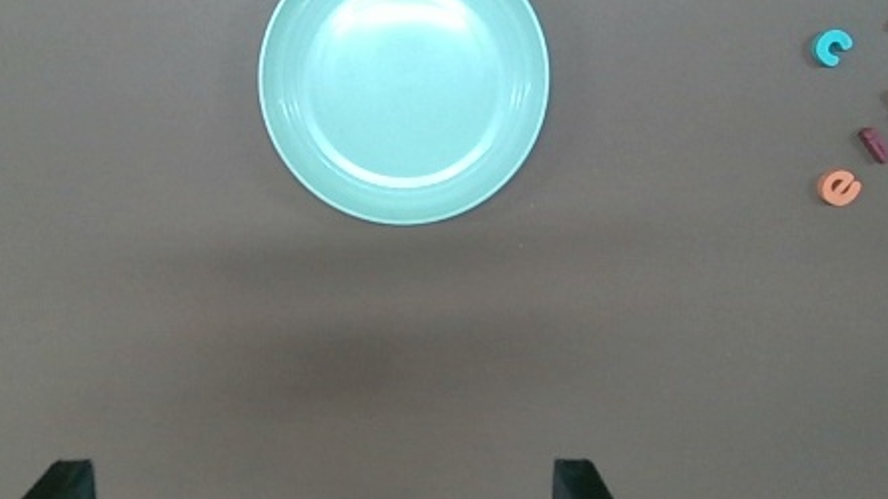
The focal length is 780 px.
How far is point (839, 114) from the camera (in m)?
0.548
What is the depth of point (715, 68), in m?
0.544
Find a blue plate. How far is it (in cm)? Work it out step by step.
Position in the image: (402, 64)
Opposite edges: (260, 78), (547, 78)
Size in pixels = 547 − 260 = 287 px
True size ≈ 19.5 cm
Depth = focal length × true size / size in pixels = 780 × 19.5 / 287 = 53.0 cm
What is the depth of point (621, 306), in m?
0.570
